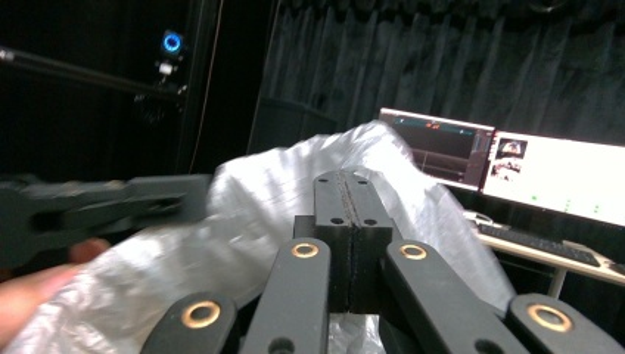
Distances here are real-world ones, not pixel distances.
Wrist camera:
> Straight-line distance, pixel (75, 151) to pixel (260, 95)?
Around 29.7 in.
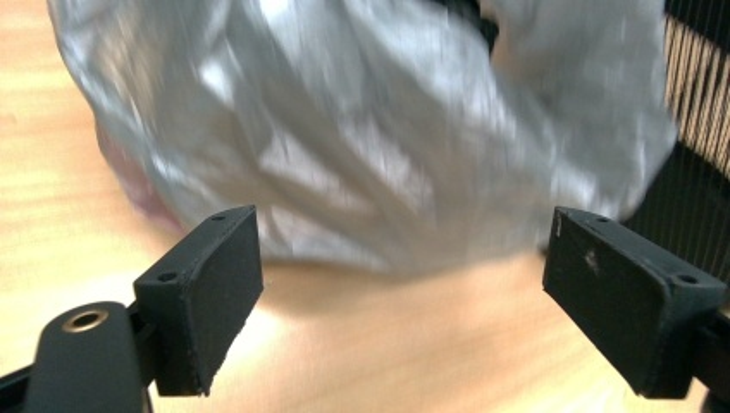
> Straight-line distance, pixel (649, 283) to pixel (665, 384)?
Around 0.7 in.
